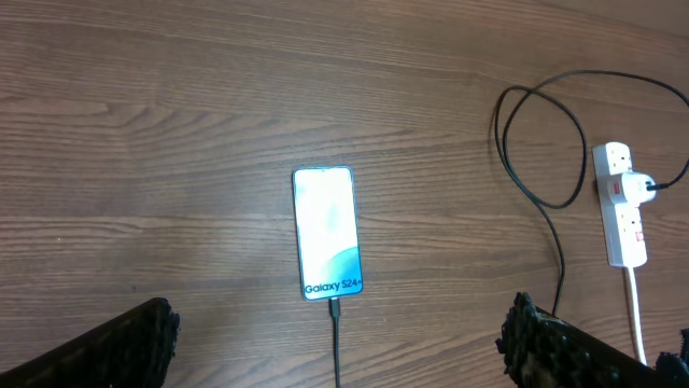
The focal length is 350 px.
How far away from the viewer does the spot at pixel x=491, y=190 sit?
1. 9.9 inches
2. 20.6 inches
2
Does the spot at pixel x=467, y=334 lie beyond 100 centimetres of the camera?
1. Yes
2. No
2
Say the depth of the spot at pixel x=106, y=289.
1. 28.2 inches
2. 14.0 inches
2
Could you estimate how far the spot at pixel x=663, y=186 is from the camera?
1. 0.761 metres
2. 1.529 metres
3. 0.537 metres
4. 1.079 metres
3
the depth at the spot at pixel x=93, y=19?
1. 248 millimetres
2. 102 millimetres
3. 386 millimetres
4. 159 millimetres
3
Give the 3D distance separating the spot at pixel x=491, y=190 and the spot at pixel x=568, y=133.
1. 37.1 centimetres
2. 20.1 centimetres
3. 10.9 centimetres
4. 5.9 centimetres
2
